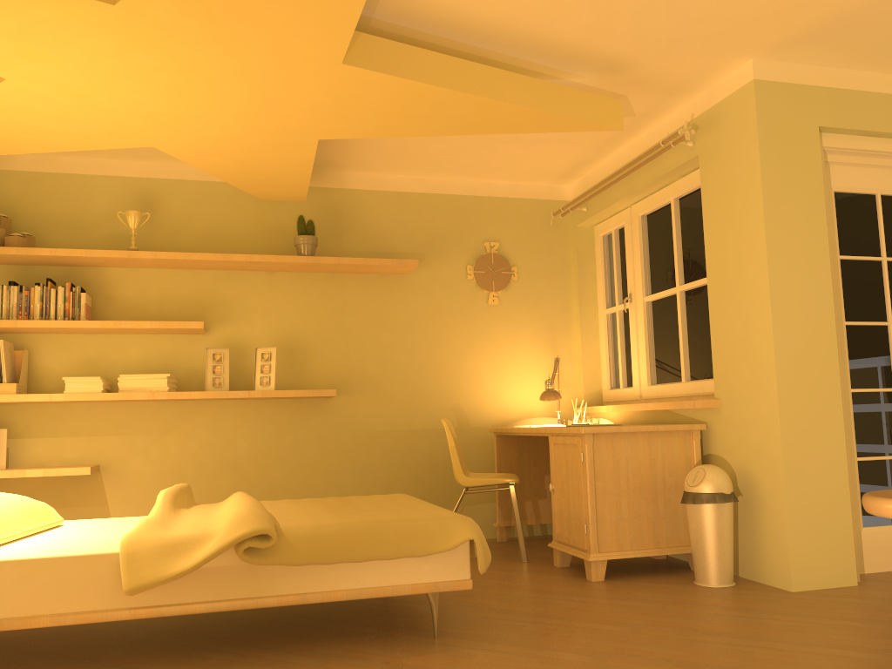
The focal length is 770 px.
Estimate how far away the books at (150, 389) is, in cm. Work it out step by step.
Endpoints: (118, 390), (176, 389)
Real size: about 33.4 cm
Apparent size = sqrt((176 - 118)^2 + (390 - 389)^2) = 58 px
Depth = focal length * real size / apparent size = 770 * 33.4 / 58 = 443.4 cm
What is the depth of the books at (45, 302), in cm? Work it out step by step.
Endpoints: (45, 286), (45, 319)
Real size: about 18.4 cm
Apparent size = 319 - 286 = 33 px
Depth = focal length * real size / apparent size = 770 * 18.4 / 33 = 429.3 cm
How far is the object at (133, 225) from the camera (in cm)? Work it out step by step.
Endpoints: (133, 210), (133, 250)
Real size: about 23.6 cm
Apparent size = 250 - 210 = 40 px
Depth = focal length * real size / apparent size = 770 * 23.6 / 40 = 454.3 cm
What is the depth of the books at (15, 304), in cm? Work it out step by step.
Endpoints: (15, 285), (13, 319)
Real size: about 19.1 cm
Apparent size = sqrt((15 - 13)^2 + (319 - 285)^2) = 34 px
Depth = focal length * real size / apparent size = 770 * 19.1 / 34 = 432.6 cm
